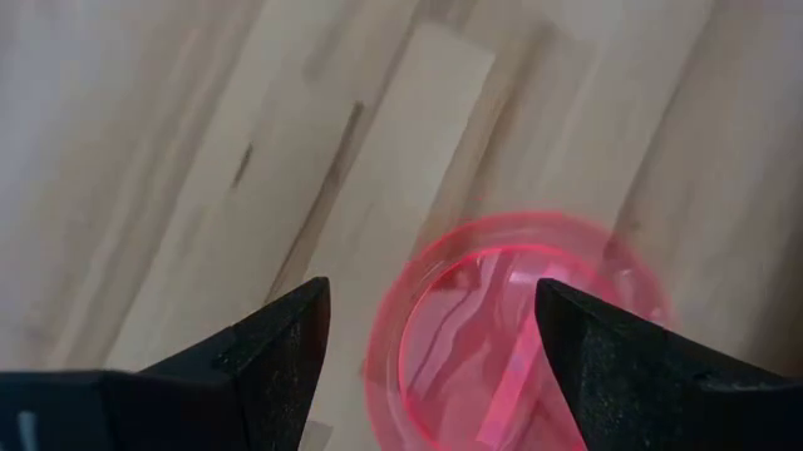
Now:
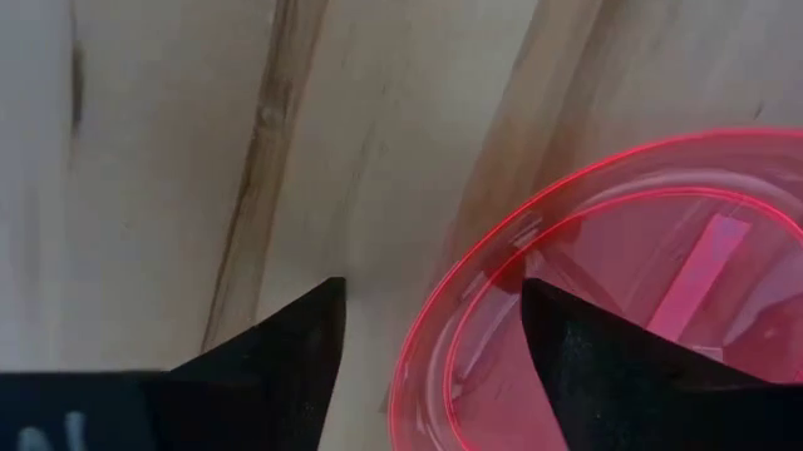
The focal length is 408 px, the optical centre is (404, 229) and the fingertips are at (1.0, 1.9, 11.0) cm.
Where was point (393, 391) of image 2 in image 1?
[367, 360]
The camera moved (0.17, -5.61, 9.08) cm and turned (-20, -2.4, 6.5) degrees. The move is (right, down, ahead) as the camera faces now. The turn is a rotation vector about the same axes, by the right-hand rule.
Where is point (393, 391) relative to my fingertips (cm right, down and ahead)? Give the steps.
Match in image 1: (367, 360)
Lens distortion: small
Corrected for the turn = (367, 360) rotated by (20, 2.4, -6.5) degrees = (392, 216)
Parallax in y = 216 − 391 = -175 px
Pixels from centre = 216 − 229 = -13 px
Depth = (focal length × move down − pixels from centre × move ahead) / parallax = (408 × (-5.61) − (-13) × 9.08) / (-175) = (-2288.88 − (-118.04)) / (-175) = -2170.84 / (-175) = 12.4 cm
Right of the camera = (x − centre x) × depth / focal length = (393 − 404) × 12.4 / 408 = -0.3 cm
Down from the camera = (y − centre y) × depth / focal length = (391 − 229) × 12.4 / 408 = 4.9 cm
Offset = (right, down, depth) − fingertips = (-0.3, 4.9, 12.4) − (1.0, 1.9, 11.0) = (-1.3, 3.0, 1.4) cm
Is that point where the fingertips would close? no
